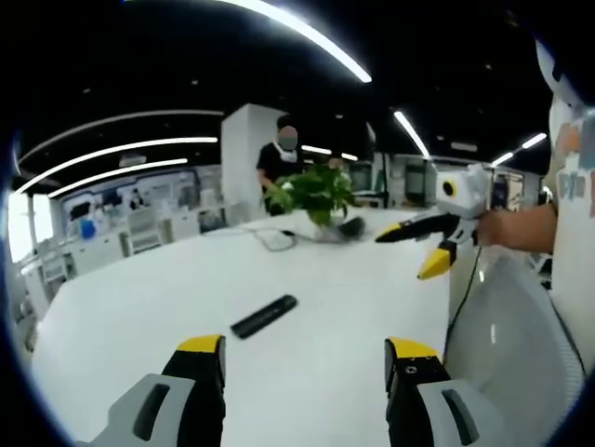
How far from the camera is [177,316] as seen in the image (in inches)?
13.22

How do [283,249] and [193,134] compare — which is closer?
[283,249]

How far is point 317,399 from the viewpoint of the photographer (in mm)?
185

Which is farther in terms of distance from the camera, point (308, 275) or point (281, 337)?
point (308, 275)

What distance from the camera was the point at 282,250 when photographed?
2.383 feet

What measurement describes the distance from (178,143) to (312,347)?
4402mm

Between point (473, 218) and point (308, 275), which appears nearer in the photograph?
point (473, 218)

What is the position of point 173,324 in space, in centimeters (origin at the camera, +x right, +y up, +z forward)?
(-27.4, -17.1, 30.9)

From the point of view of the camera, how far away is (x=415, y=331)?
0.280 meters

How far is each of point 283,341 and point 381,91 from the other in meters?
3.805

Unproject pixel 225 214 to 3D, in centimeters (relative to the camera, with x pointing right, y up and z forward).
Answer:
(-136.1, 44.2, 306.8)

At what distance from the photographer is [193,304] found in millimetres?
387

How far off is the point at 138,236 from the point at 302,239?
2.374 m

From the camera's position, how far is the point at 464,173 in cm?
20.3

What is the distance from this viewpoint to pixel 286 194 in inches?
30.56

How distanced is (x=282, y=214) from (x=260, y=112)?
251.4 centimetres

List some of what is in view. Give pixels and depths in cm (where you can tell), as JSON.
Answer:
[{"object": "slim black remote control", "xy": [264, 317], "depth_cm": 34.5}, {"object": "dark cable", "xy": [274, 239]}, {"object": "large white table", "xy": [353, 307], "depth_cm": 37.4}, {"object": "leafy green potted plant", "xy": [316, 191], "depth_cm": 73.1}]

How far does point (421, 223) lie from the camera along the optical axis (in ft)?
0.904
